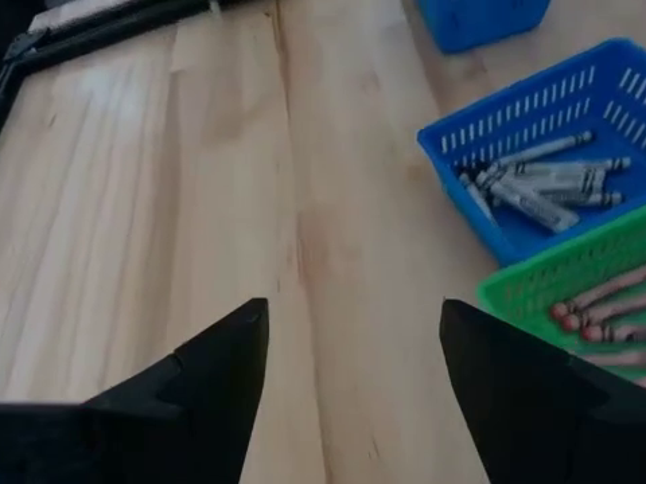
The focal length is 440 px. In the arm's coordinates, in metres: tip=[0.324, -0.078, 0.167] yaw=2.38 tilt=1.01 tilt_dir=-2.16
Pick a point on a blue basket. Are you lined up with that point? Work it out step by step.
Blue basket: pixel (614, 93)
Going straight down, the gripper lands at: (419, 455)
Gap right in the image ≈ 0.168 m
Gap up in the image ≈ 0.214 m
Image right, in the arm's axes = (cos(yaw), sin(yaw)) = (cos(2.38), sin(2.38)) = (-0.724, 0.690)
Image up, in the arm's axes = (-sin(yaw), cos(yaw)) = (-0.690, -0.724)
Move = gap right × image right + gap up × image up = 0.168 × (-0.724, 0.690) + 0.214 × (-0.690, -0.724) = (-0.269, -0.039) m
New position = tip + move = (0.324, -0.078) + (-0.269, -0.039) = (0.055, -0.117) m
Length of the move = √((-0.269)² + (-0.039)²) = 0.272 m
Lined up (within 0.02 m)? 0.272 ≥ 0.02, so no
